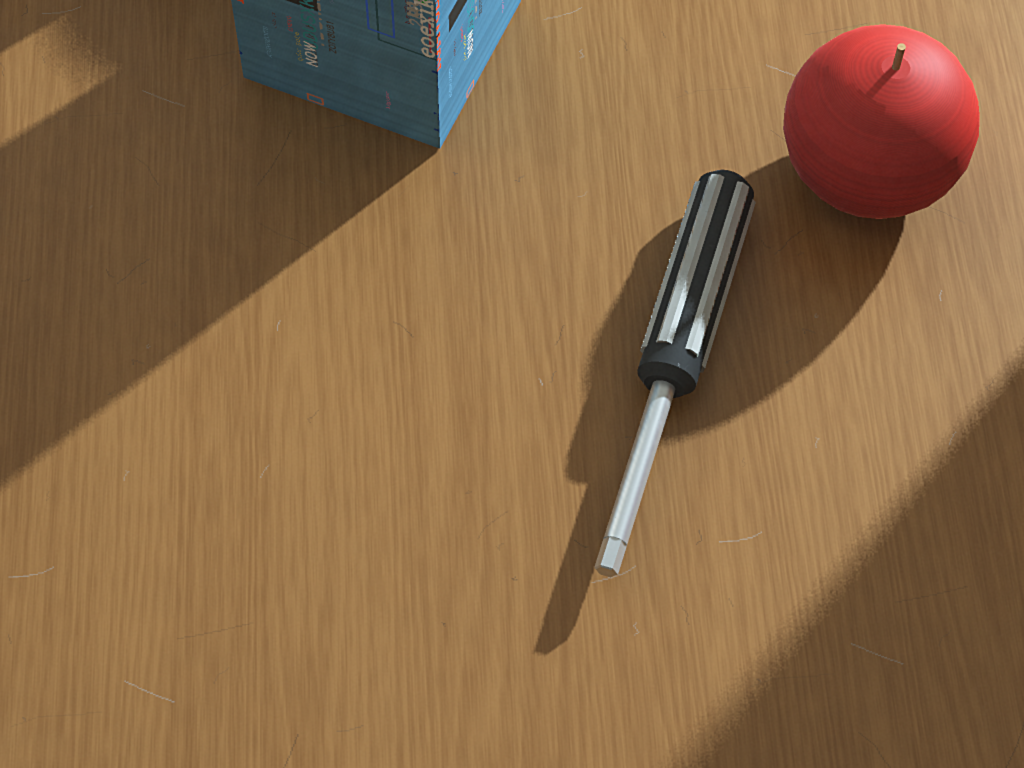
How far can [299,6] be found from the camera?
66.6 cm

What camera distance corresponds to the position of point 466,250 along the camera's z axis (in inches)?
26.86

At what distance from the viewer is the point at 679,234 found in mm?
671

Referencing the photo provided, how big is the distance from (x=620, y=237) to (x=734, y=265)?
4.0 cm

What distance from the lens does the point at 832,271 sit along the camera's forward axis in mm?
680

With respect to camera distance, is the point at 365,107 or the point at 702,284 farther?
the point at 365,107

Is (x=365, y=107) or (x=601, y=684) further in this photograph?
(x=365, y=107)

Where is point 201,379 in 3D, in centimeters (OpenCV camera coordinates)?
(-9.6, -0.1, 65.8)

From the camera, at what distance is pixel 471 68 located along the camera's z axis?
701 mm

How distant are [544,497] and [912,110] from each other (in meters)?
0.162

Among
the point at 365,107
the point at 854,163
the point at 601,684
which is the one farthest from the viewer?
the point at 365,107

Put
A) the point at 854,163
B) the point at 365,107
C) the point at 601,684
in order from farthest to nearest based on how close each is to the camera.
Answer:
the point at 365,107 → the point at 854,163 → the point at 601,684

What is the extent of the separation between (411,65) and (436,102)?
17 mm

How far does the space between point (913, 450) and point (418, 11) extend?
201 millimetres

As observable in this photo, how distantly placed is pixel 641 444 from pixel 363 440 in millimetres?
85

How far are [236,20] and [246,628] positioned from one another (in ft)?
0.659

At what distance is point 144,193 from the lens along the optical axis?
27.22 inches

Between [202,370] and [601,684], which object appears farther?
[202,370]

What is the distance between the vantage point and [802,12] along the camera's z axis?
2.398 ft

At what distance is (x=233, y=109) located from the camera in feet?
2.324

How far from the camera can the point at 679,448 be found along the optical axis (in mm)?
648

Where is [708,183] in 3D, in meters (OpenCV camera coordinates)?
(0.062, -0.063, 0.673)

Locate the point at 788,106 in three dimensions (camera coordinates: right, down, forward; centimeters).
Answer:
(8.7, -8.7, 67.0)
